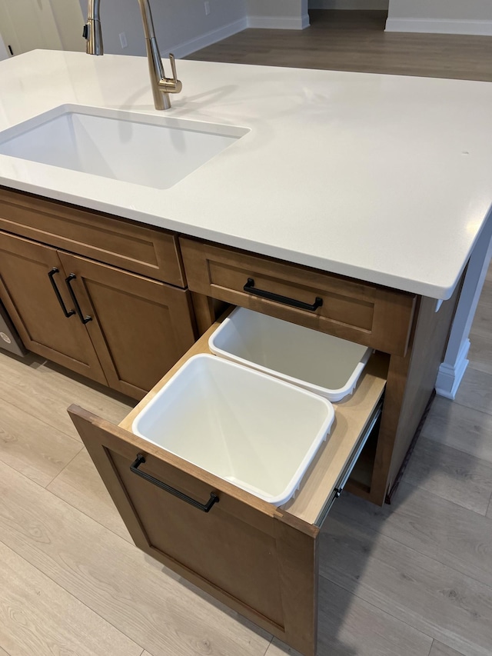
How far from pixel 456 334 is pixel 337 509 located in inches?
25.1

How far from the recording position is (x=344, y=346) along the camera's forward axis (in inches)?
49.4

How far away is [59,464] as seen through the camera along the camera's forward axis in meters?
1.61

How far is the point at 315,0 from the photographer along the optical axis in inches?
242

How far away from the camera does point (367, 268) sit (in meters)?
0.83

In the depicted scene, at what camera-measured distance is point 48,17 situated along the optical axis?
3723 mm

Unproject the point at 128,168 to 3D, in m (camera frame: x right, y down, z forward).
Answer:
(-0.38, -0.52, 1.61)

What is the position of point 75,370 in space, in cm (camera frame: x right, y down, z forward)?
(-59, 15, 174)

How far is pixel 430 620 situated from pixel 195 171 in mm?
1185

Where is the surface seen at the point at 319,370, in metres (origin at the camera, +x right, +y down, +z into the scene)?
(0.19, 0.11, 1.32)

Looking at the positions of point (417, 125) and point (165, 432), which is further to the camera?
point (417, 125)

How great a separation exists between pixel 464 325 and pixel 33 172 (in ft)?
4.17

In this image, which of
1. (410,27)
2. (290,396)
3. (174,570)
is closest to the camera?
(290,396)

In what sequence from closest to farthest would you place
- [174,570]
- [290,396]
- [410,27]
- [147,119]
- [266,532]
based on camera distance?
1. [266,532]
2. [290,396]
3. [174,570]
4. [147,119]
5. [410,27]

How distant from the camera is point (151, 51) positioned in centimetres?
133

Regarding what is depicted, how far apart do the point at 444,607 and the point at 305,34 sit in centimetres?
562

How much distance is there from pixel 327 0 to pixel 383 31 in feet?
4.53

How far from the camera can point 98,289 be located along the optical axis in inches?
53.8

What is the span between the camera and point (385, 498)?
138 cm

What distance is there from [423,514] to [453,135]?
0.99 meters

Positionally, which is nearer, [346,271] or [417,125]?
[346,271]

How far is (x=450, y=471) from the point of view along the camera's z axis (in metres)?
1.47
